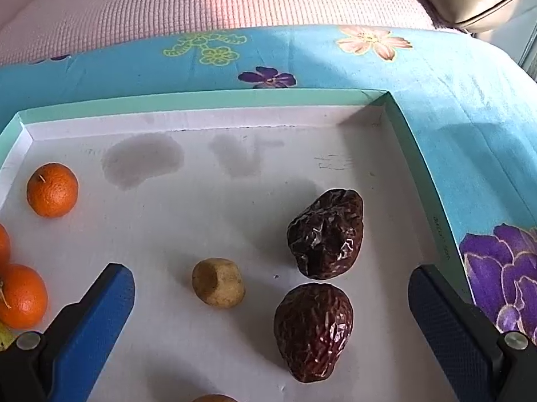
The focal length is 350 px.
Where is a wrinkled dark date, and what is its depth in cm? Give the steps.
Position in the image: (326, 234)
Opposite edges: (287, 234), (362, 234)
Size in the image = 362 - 287 = 75 px
Physical size: about 3.7 cm
Distance from the camera = focal length * physical size / size in the image = 350 * 3.7 / 75 = 17.3 cm
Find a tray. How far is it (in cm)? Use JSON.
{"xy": [183, 177], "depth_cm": 22.2}
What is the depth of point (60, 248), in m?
0.18
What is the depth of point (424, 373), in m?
0.14
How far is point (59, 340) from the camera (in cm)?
6.5
